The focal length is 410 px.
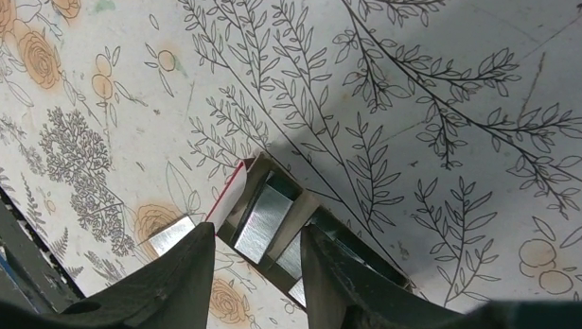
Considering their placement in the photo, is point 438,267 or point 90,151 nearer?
point 438,267

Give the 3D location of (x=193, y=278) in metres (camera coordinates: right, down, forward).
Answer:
(-0.024, 0.028, 0.098)

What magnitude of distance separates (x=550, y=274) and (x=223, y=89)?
119 millimetres

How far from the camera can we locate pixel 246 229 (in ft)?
0.516

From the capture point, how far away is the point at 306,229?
13.8 centimetres

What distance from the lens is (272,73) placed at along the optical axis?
13.9 centimetres

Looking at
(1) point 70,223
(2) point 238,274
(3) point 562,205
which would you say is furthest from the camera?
(1) point 70,223

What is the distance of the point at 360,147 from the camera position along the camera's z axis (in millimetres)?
135

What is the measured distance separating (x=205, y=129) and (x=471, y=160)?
94 millimetres

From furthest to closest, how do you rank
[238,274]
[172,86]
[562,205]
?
[238,274] → [172,86] → [562,205]

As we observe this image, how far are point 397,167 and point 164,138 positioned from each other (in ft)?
0.319

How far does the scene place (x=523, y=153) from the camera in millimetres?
115

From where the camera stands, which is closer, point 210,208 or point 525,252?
point 525,252

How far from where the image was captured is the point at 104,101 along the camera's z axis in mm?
180

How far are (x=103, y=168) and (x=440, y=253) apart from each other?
157 mm

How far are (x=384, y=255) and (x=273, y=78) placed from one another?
0.073m

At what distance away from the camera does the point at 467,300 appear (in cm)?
13.8

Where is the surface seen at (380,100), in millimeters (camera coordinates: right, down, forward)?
(27, -19, 126)

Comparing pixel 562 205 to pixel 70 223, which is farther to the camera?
pixel 70 223

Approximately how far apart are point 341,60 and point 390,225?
5.7 centimetres

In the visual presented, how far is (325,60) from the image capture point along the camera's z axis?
0.129m

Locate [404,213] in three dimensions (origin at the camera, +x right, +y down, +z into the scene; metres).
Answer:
(0.037, 0.016, 0.136)

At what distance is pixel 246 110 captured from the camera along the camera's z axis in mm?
148
